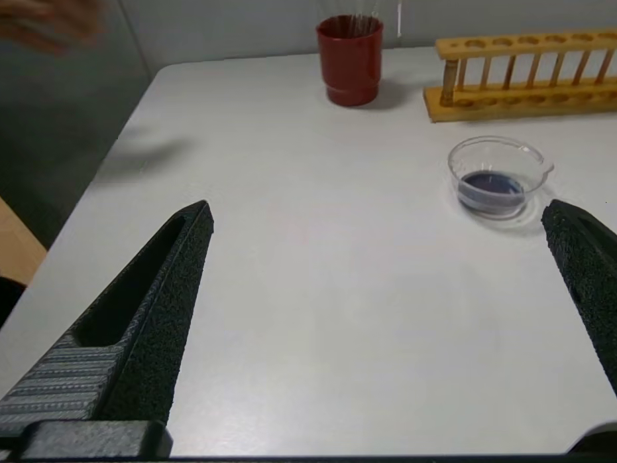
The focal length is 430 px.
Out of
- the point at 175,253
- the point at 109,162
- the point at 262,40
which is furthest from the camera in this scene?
the point at 262,40

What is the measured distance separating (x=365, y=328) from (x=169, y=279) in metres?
0.244

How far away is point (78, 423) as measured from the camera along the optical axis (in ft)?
0.215

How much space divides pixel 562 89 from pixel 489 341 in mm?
356

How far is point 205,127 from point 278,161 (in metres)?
0.126

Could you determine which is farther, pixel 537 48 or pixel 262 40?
pixel 262 40

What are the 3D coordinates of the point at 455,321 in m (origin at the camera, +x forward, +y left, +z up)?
(0.313, -0.111, -0.067)

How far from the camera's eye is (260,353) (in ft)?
1.043

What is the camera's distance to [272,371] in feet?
1.005

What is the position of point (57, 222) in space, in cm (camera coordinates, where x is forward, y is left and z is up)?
(101.9, 56.4, 2.1)

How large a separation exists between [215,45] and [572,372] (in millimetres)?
652

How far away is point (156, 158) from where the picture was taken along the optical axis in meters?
0.507

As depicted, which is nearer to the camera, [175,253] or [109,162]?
[175,253]

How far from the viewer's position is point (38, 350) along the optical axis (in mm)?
347

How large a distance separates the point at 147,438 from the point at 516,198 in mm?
362

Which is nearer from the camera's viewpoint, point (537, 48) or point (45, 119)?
point (537, 48)

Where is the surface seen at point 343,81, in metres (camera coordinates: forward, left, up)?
(0.523, -0.044, 0.184)

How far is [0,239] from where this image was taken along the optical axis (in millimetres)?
1569

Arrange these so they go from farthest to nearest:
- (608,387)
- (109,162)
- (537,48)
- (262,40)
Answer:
1. (262,40)
2. (109,162)
3. (537,48)
4. (608,387)

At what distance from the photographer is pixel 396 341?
0.309m

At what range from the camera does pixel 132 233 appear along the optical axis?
0.427m

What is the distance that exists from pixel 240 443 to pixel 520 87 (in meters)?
0.483

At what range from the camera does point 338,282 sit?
0.353 metres
